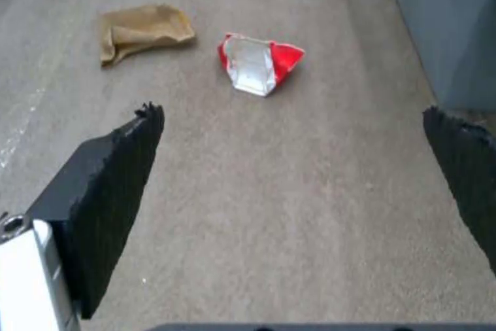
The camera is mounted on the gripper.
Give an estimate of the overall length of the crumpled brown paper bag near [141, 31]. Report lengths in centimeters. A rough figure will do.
16 centimeters.
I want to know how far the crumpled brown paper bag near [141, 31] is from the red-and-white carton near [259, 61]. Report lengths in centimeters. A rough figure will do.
24 centimeters.
